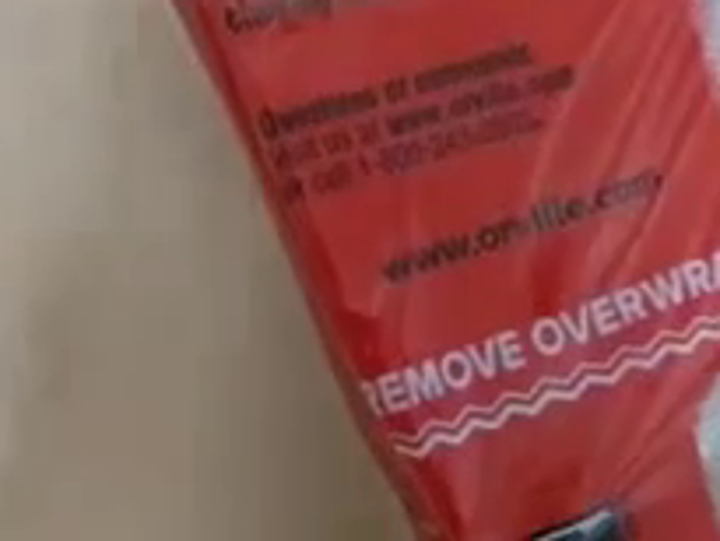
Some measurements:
Input: Is the camera closer to pixel [454, 307] than to pixel [8, 244]? Return a boolean.
Output: True
Input: Please report the distance between the lens and pixel [461, 121]. [m] Leave out the unit.
Output: 0.095
Input: distance from pixel [100, 254] to pixel [8, 244] (m)? Leave out the unit.
Output: 0.010
Input: Depth of pixel [180, 198] from the viewer (m)? Leave out the unit.
Output: 0.133
Input: For the log: distance between pixel [180, 198] and pixel [461, 121] (m)? Leave out the unit.
Output: 0.047
Input: Report the depth value at pixel [201, 226]. [m] Leave out the unit.
Output: 0.132
Input: Find the distance between pixel [100, 254] and the camera. [m] Leave out the unit.
Output: 0.131
